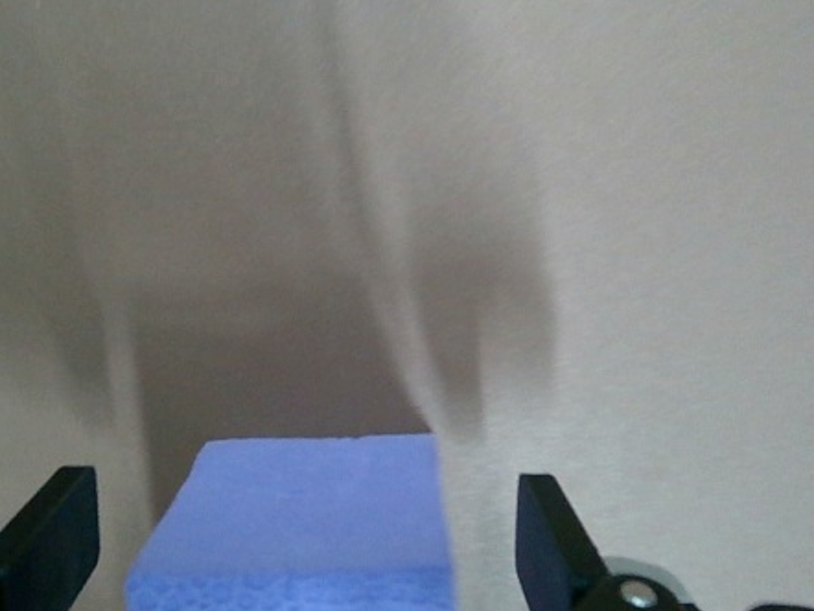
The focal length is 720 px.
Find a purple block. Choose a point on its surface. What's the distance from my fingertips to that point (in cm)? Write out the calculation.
Where the fingertips would meet: pixel (309, 509), depth: about 16.4 cm
Purple block: pixel (297, 554), depth: about 12.4 cm
Forward = object depth - fingertip depth = 12.4 - 16.4 = -4.0 cm
Right of the fingertips: about 0.1 cm
Down from the fingertips: about -0.7 cm
Total distance = sqrt(forward^2 + right^2 + down^2) = sqrt((-4.0)^2 + 0.1^2 + (-0.7)^2) = 4.1 cm
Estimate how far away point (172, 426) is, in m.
0.18
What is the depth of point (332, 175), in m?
0.17
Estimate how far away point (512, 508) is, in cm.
18.1
